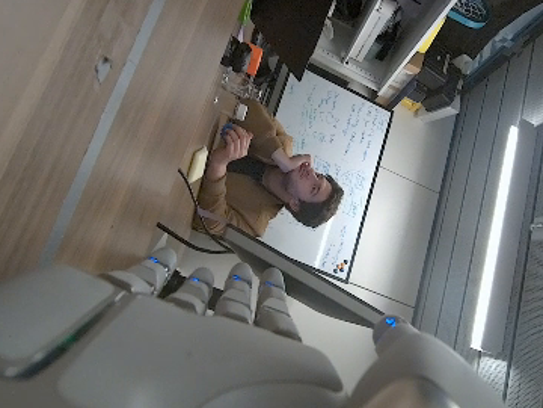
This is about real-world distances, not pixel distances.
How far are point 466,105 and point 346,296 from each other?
8.549ft

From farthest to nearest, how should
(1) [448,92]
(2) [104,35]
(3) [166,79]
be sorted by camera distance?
(1) [448,92], (3) [166,79], (2) [104,35]

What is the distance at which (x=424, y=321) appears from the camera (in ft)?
7.028

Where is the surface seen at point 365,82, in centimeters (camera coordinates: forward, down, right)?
(239.4, -78.6, 67.9)

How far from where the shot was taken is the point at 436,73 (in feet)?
7.240

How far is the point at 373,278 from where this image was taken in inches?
90.64

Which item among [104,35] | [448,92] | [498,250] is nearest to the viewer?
[104,35]

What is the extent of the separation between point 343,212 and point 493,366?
3.654ft

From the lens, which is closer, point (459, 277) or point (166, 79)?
point (166, 79)

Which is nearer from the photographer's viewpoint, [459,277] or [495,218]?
[495,218]

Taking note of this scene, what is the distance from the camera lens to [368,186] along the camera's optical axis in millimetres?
2170

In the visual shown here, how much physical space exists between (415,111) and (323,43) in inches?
33.58

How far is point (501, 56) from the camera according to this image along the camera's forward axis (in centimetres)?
229.3

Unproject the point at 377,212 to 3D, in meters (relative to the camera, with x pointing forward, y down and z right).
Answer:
(2.409, 0.061, 0.792)

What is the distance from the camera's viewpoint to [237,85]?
0.883m

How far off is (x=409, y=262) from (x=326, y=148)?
99.5 centimetres

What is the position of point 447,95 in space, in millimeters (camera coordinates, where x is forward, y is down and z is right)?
(2268, -678, 1215)

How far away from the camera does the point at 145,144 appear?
1.155 ft

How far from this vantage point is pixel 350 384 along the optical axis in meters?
2.149

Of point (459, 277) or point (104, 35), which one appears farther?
point (459, 277)

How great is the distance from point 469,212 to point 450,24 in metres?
1.127

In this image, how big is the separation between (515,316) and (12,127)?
1.944 meters

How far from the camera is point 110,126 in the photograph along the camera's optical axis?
267 mm
